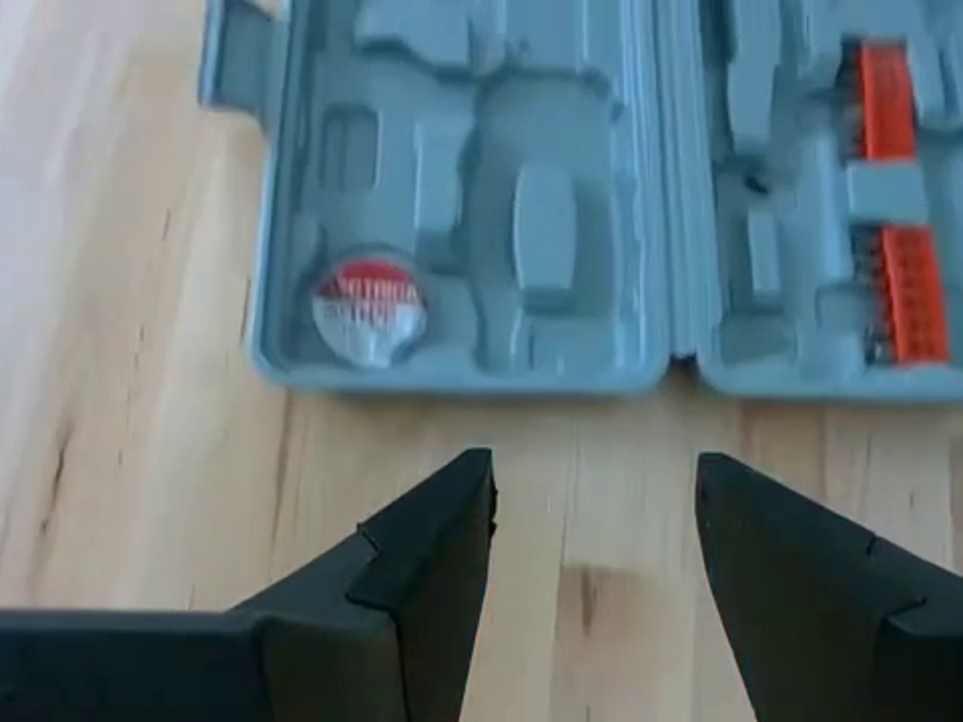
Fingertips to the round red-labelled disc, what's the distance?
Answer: Approx. 12.2 centimeters.
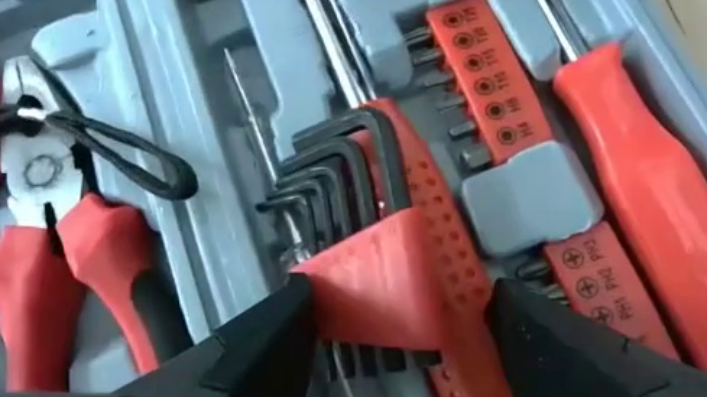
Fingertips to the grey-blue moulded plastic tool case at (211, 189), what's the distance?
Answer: Approx. 5.7 centimeters.
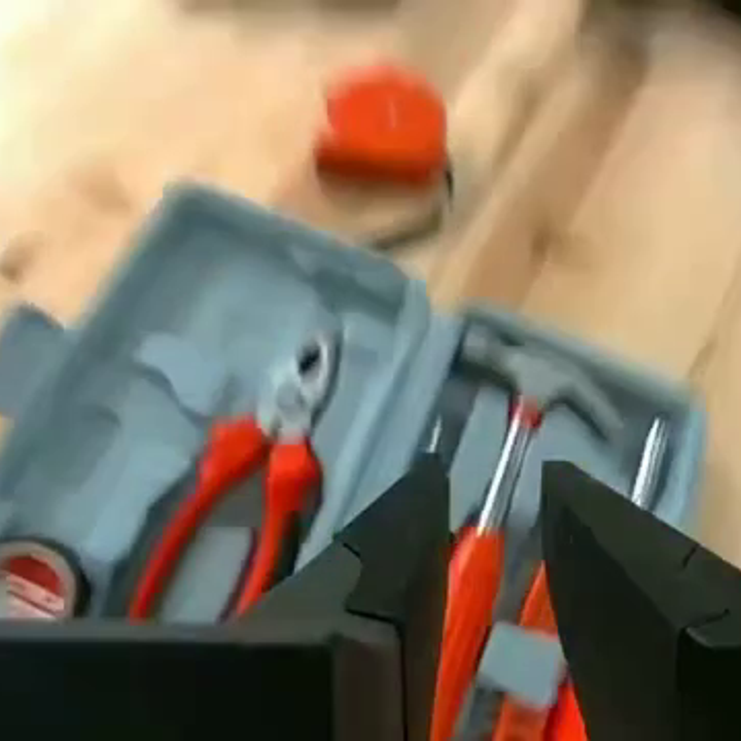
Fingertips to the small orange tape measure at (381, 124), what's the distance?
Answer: Approx. 25.6 centimeters.
